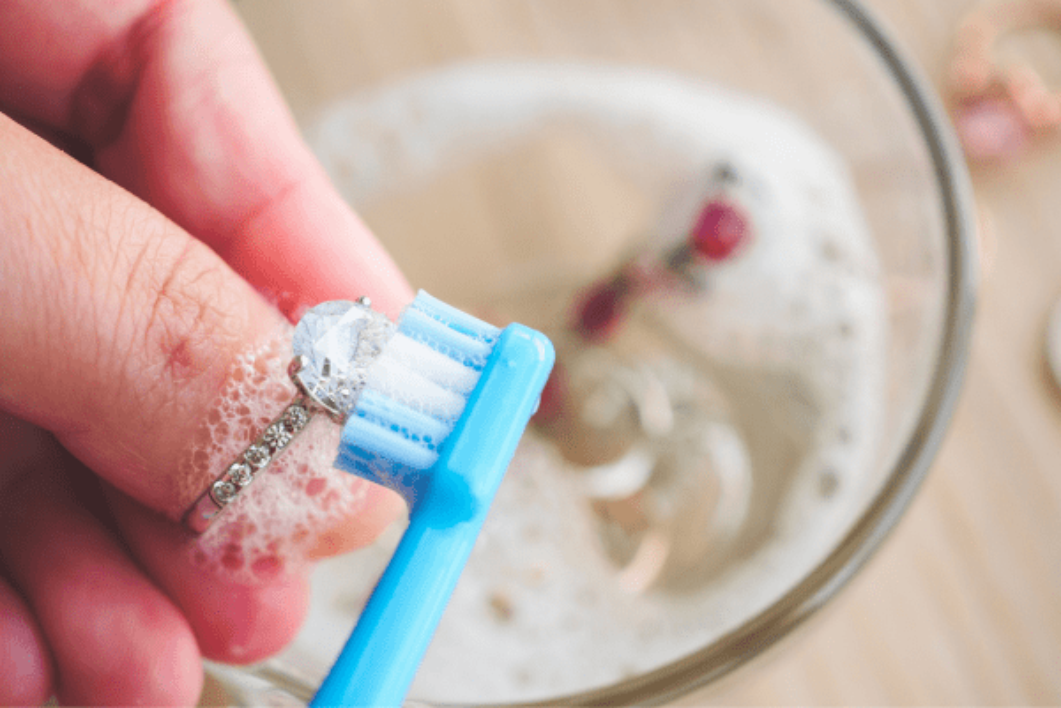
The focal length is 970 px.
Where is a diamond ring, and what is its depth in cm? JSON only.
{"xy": [319, 388], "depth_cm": 6.7}
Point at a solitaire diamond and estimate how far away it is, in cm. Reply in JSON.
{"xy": [338, 353], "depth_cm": 6.8}
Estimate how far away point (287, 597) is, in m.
0.09
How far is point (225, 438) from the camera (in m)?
0.07
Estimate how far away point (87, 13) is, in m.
0.09
